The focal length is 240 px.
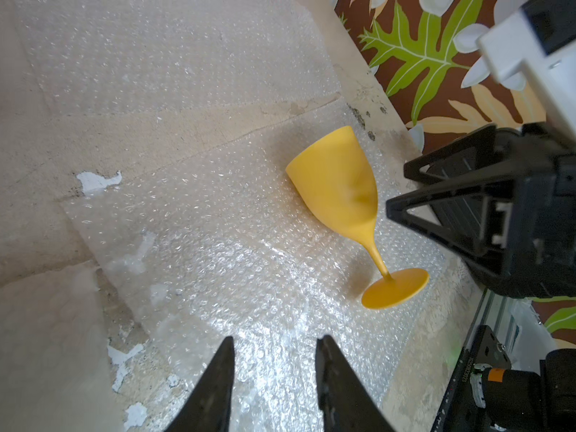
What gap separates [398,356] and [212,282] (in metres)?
0.238

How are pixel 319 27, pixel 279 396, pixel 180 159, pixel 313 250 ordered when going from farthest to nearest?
1. pixel 319 27
2. pixel 313 250
3. pixel 180 159
4. pixel 279 396

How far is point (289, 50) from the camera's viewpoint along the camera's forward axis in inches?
15.46

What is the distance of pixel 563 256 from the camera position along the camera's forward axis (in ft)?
0.487

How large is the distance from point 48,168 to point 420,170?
0.329 meters

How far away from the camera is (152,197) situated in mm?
208

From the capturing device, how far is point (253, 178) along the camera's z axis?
27.2 centimetres

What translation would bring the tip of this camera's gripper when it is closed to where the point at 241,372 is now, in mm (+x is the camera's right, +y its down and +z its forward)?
(-35, 72, 105)

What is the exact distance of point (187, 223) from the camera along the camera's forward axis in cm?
21.7

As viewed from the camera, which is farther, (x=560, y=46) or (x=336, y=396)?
(x=560, y=46)

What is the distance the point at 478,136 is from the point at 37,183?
35.9 centimetres

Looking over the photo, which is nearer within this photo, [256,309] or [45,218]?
[45,218]

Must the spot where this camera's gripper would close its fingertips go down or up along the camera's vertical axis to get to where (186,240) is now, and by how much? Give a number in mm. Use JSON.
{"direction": "up", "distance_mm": 29}

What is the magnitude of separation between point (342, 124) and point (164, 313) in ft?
1.163

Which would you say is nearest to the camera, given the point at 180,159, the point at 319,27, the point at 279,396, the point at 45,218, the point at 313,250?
the point at 45,218

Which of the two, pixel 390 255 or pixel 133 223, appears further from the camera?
pixel 390 255

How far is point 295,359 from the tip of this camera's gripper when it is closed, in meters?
0.155

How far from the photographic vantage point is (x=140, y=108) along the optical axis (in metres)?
0.229

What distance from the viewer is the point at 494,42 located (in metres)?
0.152

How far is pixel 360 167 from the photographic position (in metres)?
0.250

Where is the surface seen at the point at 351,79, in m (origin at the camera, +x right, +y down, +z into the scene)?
(0.120, -0.244, 0.467)

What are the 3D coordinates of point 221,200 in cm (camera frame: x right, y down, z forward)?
(-6.8, -1.5, 24.2)

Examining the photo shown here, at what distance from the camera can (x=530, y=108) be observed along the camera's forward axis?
0.431m

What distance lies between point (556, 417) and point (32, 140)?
0.538 meters

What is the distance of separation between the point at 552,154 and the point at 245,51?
0.339m

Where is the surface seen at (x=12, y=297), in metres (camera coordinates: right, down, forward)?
(-0.172, 0.048, 0.144)

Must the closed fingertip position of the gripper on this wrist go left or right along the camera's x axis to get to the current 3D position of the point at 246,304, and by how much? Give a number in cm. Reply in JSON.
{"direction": "left", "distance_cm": 3.4}
